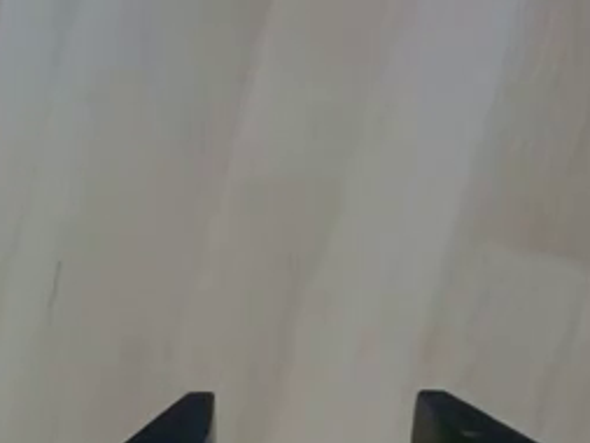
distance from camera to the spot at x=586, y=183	26 cm
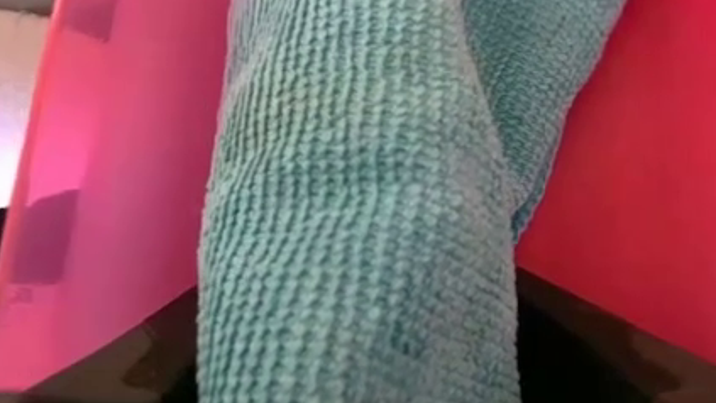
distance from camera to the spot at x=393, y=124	7 cm
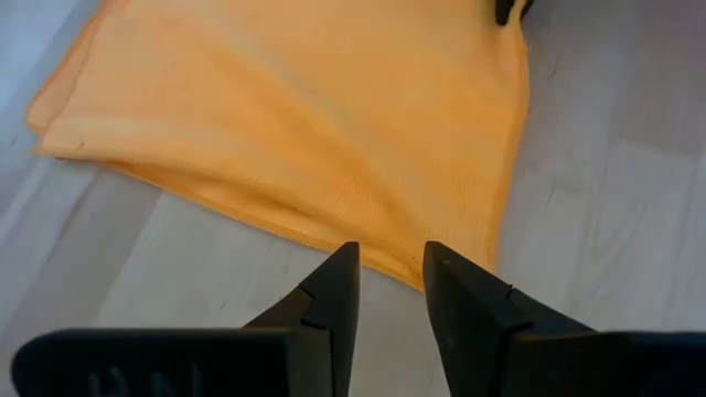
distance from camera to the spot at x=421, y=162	20 cm
